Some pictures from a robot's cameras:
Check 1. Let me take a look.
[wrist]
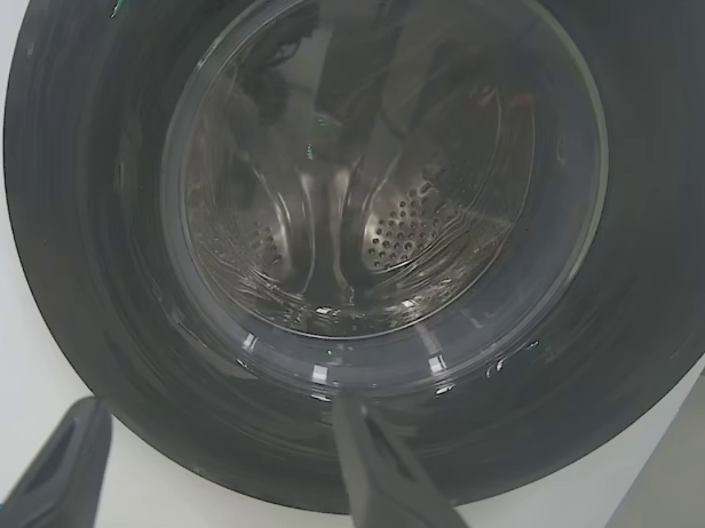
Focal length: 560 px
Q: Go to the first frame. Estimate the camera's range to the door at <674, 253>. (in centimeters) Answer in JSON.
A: {"value_cm": 40}
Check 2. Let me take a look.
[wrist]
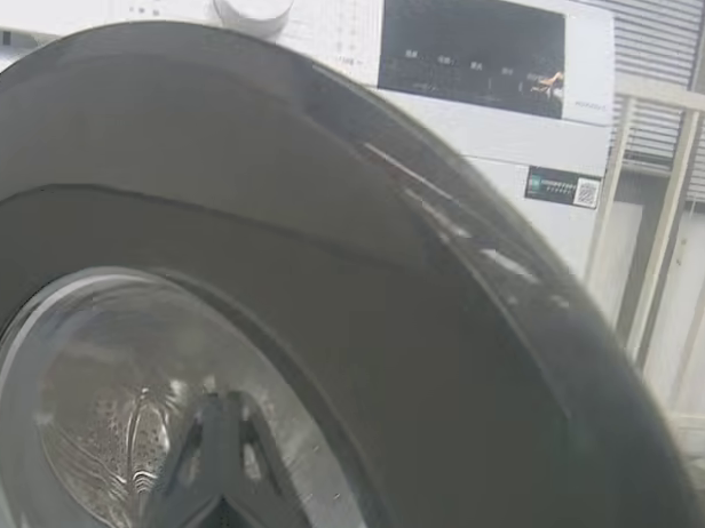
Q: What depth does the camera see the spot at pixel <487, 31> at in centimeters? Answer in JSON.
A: {"value_cm": 45}
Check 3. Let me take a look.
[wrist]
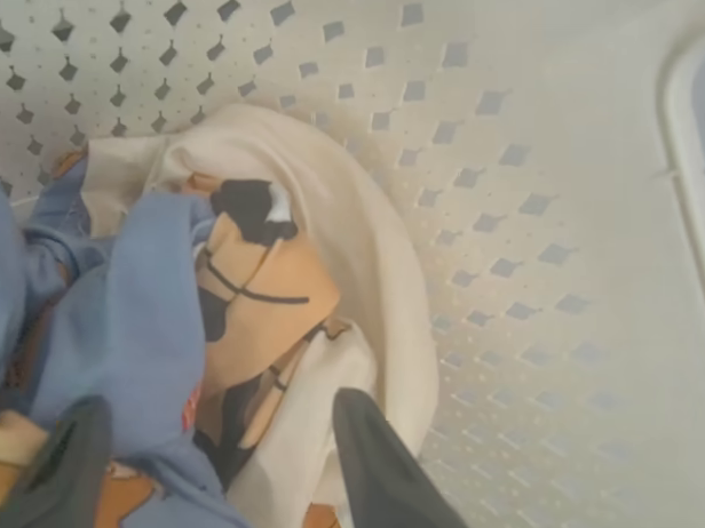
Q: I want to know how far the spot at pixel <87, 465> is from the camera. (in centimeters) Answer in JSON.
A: {"value_cm": 8}
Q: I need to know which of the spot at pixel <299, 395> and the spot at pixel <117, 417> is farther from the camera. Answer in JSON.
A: {"value": "spot at pixel <299, 395>"}
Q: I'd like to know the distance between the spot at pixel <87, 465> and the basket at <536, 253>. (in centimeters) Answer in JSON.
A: {"value_cm": 11}
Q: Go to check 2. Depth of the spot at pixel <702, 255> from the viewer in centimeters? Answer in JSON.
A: {"value_cm": 143}
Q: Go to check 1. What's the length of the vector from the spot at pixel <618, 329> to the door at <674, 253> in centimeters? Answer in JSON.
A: {"value_cm": 6}
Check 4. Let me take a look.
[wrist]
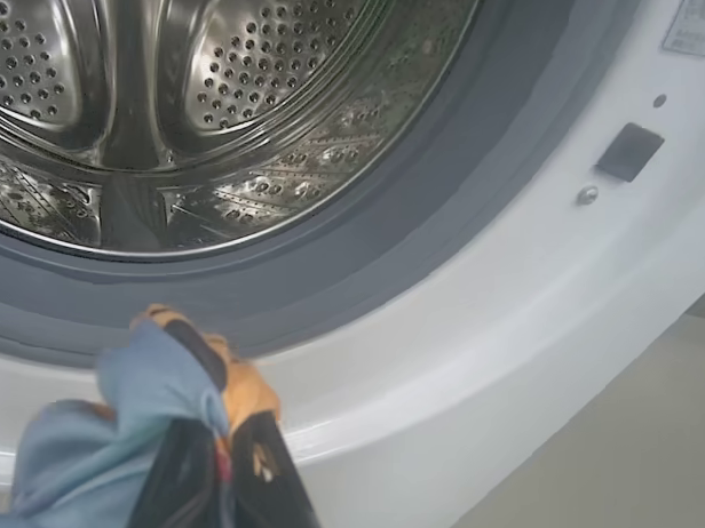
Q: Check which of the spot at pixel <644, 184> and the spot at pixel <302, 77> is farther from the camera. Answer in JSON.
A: {"value": "spot at pixel <302, 77>"}
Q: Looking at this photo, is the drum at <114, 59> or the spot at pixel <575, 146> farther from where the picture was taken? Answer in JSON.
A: {"value": "drum at <114, 59>"}
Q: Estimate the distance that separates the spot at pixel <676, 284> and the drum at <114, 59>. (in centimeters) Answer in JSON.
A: {"value_cm": 44}
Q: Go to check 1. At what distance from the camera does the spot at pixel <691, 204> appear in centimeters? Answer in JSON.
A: {"value_cm": 39}
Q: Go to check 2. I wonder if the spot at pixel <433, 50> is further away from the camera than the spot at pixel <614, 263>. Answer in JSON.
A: {"value": false}
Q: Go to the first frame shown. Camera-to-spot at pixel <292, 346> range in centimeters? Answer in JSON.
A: {"value_cm": 47}
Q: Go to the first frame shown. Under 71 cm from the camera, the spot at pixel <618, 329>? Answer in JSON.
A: {"value": true}
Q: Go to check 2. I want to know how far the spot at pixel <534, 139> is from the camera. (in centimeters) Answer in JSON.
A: {"value_cm": 47}
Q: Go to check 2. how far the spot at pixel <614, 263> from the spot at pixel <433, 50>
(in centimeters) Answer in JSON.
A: {"value_cm": 110}
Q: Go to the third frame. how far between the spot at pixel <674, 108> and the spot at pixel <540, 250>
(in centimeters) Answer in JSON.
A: {"value_cm": 4}
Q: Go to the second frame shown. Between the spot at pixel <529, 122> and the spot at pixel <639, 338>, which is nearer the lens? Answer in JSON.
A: {"value": "spot at pixel <529, 122>"}
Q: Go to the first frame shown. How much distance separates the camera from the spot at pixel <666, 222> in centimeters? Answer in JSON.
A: {"value_cm": 40}
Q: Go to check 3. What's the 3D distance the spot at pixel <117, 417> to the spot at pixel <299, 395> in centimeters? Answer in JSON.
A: {"value_cm": 4}
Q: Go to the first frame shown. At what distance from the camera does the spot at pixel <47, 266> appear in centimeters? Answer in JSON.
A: {"value_cm": 35}
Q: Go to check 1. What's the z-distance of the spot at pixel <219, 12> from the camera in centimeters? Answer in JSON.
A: {"value_cm": 34}
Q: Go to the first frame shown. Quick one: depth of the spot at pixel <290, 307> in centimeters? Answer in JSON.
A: {"value_cm": 46}
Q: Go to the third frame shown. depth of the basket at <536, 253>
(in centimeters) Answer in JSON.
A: {"value_cm": 14}
